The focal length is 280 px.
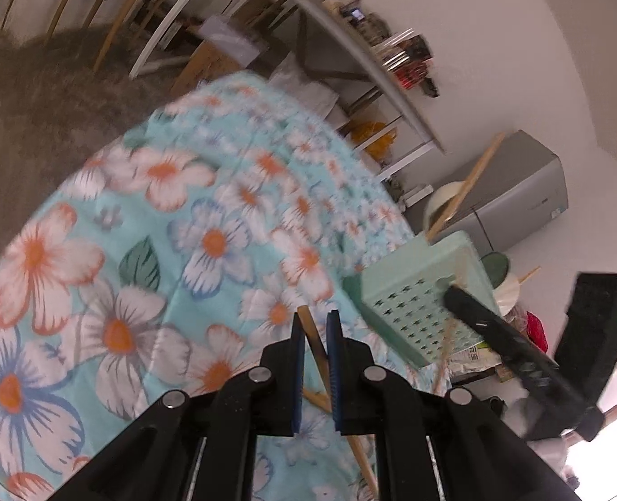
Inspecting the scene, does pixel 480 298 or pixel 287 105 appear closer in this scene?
pixel 480 298

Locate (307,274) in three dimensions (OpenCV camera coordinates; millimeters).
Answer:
(-1, 20, 229)

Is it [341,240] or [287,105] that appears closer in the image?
[341,240]

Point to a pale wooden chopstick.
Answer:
[317, 348]

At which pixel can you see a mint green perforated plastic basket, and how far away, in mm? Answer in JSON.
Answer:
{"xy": [406, 308], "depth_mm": 271}

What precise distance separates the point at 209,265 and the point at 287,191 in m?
0.13

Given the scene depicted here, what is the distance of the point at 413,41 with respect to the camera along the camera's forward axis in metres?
1.29

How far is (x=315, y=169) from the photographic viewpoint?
345 mm

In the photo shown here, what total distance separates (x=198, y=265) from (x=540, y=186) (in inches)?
90.74

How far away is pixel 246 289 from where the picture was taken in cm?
17.4

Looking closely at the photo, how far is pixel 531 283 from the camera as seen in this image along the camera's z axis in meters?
1.66

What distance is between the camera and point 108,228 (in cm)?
12.0

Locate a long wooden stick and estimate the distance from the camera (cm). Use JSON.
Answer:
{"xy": [469, 186], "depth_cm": 20.6}

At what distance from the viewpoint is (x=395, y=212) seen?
0.53 m

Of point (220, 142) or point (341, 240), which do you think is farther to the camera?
point (341, 240)

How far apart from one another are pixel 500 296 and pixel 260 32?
1884 millimetres

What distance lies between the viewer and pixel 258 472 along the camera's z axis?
0.380ft

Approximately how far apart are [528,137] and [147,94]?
263.4 cm

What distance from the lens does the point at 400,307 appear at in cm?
27.1

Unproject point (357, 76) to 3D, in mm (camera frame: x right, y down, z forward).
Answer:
(312, -1123, 1505)
